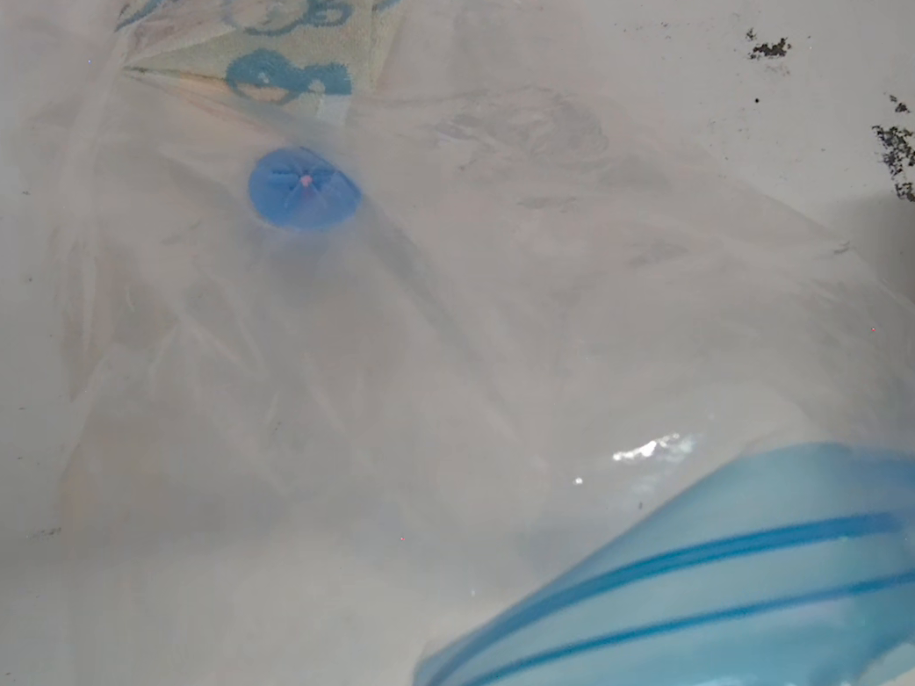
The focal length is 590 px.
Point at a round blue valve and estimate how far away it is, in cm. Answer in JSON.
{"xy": [305, 187], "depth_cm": 29.8}
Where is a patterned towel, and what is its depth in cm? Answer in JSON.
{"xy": [272, 3], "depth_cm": 33.0}
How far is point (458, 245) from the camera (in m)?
0.29
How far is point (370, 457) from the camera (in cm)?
26.1
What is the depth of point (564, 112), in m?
0.32
